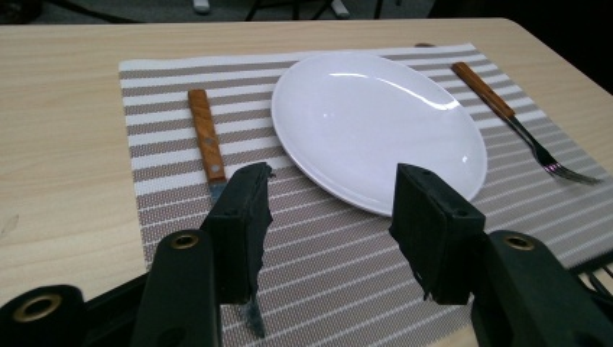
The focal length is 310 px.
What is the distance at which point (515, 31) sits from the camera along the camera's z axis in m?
0.51

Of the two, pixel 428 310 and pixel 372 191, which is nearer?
pixel 428 310

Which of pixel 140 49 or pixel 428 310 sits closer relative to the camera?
pixel 428 310

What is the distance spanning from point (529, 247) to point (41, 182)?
0.26 meters

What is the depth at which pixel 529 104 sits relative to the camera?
0.38 m

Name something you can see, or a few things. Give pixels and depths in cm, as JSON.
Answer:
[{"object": "wooden-handled knife", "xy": [204, 136], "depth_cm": 23.9}, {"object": "striped placemat", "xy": [347, 253], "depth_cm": 22.0}, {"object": "white plate", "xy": [376, 123], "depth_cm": 30.0}]

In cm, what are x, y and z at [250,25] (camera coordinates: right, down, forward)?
(-6.6, -17.5, 36.9)

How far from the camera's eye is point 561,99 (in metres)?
0.41

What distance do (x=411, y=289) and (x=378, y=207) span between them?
60 millimetres

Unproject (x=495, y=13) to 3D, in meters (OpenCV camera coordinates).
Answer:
(0.751, -0.638, 1.240)

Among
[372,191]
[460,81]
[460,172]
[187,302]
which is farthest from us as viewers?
[460,81]

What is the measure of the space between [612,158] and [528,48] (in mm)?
222

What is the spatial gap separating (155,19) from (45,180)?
1.48 meters

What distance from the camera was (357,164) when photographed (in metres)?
0.27

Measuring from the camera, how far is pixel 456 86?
0.38 meters

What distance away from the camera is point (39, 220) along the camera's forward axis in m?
0.19

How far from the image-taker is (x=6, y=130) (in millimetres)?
225

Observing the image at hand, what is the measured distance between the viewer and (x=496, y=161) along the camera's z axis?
30.9 centimetres
